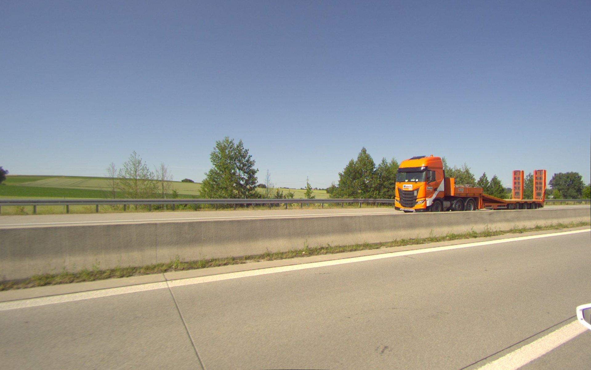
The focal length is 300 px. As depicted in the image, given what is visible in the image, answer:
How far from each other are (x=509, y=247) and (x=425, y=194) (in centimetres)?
1294

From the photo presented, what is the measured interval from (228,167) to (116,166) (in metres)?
7.92

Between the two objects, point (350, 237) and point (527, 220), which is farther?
point (527, 220)

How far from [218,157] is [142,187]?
243 inches

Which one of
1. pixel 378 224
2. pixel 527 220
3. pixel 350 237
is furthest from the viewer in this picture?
pixel 527 220

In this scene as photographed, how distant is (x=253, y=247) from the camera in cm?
651

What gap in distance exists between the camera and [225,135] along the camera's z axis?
81.6 feet

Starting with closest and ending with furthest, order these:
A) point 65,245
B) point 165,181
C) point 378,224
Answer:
point 65,245
point 378,224
point 165,181

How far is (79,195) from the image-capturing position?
649 inches

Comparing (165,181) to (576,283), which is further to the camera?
(165,181)

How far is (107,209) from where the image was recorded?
17.3 metres

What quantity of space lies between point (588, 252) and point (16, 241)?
12058 millimetres

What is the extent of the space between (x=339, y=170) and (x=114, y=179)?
2189cm

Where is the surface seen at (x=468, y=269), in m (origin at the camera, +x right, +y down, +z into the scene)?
(3.22, 1.47, 5.70)

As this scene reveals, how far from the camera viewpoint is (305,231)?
23.9ft

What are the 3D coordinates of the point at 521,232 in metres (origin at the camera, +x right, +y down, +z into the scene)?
(8.03, 1.56, 10.86)

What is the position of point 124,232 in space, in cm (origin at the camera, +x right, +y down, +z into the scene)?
(-308, 78, 538)

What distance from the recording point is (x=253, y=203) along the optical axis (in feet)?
79.9

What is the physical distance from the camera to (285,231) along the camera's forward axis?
7038 millimetres

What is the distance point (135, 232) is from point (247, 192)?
62.2 ft

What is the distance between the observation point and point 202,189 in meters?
24.2

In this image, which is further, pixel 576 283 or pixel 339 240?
pixel 339 240

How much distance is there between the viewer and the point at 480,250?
7.48m
